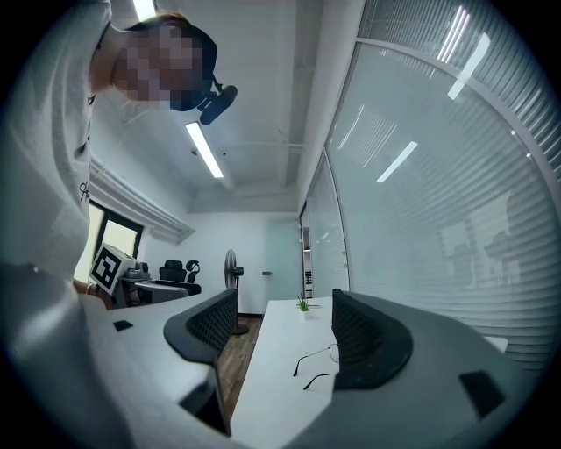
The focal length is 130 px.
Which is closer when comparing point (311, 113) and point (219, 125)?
point (311, 113)

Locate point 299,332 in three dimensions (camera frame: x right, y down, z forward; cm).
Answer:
(7.6, 45.1, 46.2)

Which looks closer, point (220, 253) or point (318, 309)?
point (318, 309)

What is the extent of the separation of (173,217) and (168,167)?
126.1 cm

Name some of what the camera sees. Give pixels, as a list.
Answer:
- glasses (334, 352)

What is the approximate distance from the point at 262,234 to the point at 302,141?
2.294 m

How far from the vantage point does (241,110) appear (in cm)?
178.6

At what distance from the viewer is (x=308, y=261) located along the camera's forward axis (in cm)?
294.6

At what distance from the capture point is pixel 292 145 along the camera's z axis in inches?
81.88

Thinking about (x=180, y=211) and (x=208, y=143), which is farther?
(x=180, y=211)

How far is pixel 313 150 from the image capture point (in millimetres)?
1808

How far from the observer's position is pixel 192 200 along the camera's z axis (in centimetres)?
346.8

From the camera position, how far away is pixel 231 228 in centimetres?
317.5

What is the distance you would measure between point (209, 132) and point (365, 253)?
119.83 inches

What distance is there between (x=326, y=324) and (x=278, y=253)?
2488 millimetres

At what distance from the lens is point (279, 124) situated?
206.8 cm

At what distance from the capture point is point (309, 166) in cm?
204.5

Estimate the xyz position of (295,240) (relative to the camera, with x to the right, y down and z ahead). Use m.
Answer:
(0.346, 0.373, 3.097)
